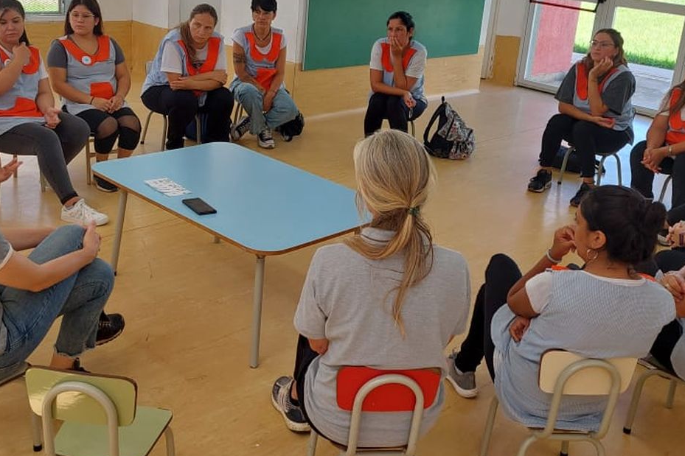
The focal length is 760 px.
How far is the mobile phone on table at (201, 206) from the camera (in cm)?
282.6
